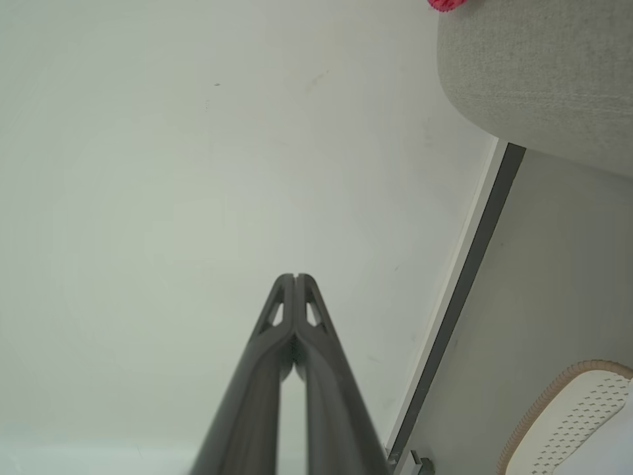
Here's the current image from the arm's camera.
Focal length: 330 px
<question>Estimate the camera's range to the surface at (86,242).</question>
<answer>63.8 cm</answer>
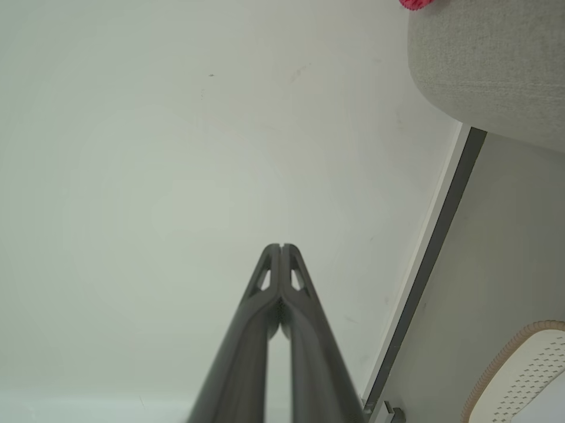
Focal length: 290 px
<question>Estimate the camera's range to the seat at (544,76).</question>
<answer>17.6 cm</answer>
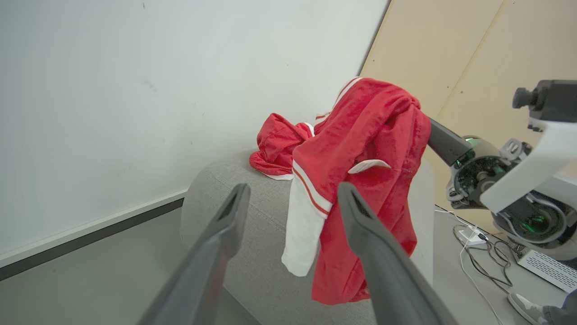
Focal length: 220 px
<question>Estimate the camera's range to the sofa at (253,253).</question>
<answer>42.6 cm</answer>
